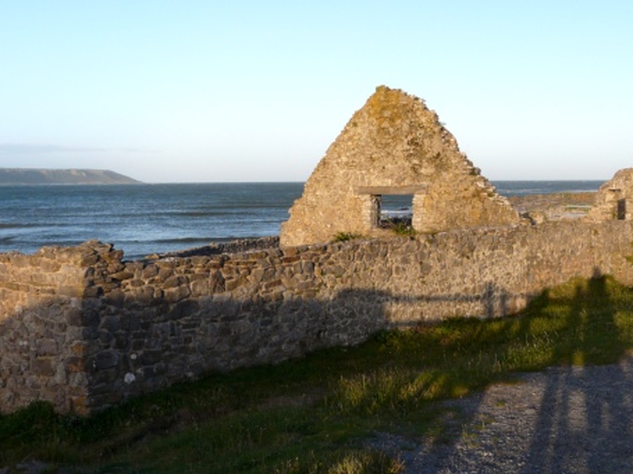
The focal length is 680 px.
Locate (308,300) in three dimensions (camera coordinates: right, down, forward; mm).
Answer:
(-136, 1073, 11348)

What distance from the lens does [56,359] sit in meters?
8.94

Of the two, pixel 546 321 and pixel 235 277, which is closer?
pixel 235 277

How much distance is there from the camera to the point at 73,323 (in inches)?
345

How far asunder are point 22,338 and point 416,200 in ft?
34.5

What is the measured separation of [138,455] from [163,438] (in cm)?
52

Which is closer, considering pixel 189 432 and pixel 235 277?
pixel 189 432

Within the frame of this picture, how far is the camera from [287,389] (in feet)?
32.4

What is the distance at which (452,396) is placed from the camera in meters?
8.31

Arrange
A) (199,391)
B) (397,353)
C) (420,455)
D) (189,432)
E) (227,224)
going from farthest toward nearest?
(227,224)
(397,353)
(199,391)
(189,432)
(420,455)

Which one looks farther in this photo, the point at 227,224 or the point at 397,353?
the point at 227,224

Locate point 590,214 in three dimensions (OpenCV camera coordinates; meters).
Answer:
(9.17, -0.75, 22.16)

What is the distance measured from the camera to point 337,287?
465 inches

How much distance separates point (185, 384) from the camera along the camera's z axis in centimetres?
965

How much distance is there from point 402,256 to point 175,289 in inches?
192

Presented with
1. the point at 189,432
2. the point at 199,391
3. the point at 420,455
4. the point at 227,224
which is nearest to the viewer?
the point at 420,455

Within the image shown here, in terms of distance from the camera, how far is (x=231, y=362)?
10.3m

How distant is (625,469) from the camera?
5.85 m

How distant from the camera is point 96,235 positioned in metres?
56.6

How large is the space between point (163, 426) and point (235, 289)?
7.90 ft

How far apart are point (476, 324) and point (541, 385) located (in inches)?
204

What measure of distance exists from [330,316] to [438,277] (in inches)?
115

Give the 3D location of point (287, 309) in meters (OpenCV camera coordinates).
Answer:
(-0.47, 1.18, 11.03)
